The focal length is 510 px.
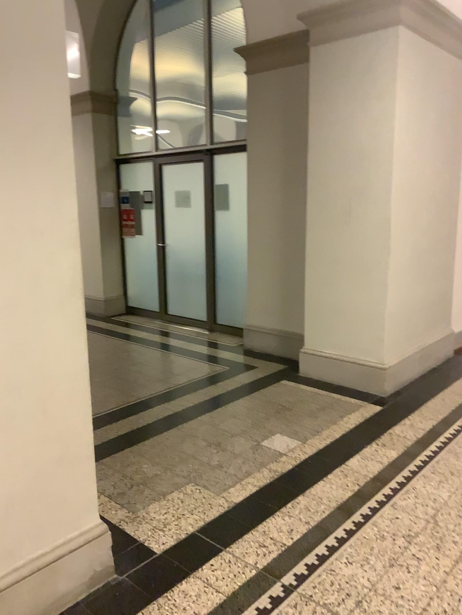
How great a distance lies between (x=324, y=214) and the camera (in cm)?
428

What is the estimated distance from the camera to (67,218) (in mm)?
1822

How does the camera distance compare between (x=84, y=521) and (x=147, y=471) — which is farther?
(x=147, y=471)

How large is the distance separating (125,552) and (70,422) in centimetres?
74

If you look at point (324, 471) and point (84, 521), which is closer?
point (84, 521)

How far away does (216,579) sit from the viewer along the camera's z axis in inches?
82.8

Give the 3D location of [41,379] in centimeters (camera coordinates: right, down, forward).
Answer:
(-67, 28, 183)

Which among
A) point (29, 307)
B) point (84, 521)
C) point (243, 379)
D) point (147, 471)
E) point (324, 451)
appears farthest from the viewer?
point (243, 379)

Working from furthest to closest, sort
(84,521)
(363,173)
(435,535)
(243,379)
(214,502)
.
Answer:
(243,379), (363,173), (214,502), (435,535), (84,521)

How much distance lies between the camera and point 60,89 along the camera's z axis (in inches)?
68.3

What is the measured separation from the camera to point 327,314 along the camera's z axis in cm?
442

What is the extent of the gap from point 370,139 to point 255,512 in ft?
9.29

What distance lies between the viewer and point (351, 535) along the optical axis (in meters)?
2.36

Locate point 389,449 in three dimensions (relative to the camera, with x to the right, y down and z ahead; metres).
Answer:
(1.00, 0.93, 3.20)

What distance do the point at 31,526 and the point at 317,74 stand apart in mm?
3799

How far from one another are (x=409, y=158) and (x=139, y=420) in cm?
282

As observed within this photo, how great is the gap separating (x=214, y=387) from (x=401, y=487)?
1.89 m

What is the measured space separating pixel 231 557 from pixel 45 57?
209 centimetres

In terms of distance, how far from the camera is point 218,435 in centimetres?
342

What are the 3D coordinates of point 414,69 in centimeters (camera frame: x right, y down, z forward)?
(137, -173, 382)

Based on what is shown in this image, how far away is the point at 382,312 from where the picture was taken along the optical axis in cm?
398

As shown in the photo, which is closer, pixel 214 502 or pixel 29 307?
pixel 29 307

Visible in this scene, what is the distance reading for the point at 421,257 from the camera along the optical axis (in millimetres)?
4328
